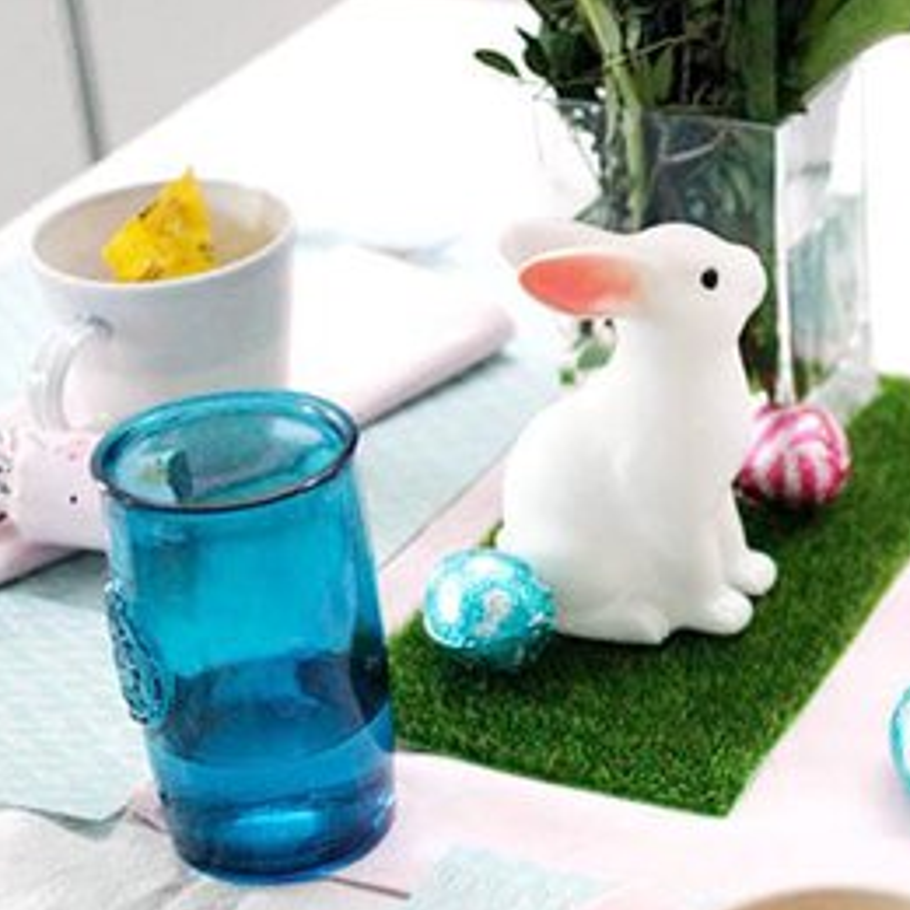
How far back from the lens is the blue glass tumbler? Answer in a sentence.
It's about 3.9 feet away.

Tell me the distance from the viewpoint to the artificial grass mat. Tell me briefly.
Looks like 4.2 feet.

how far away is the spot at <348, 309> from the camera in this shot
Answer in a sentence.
The spot at <348, 309> sits about 4.9 feet away.

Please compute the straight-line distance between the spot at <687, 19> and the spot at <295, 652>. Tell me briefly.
About 0.9 feet.

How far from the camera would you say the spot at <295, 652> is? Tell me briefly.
About 3.9 feet from the camera.

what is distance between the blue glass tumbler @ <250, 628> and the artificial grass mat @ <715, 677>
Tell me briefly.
0.5 feet or so.

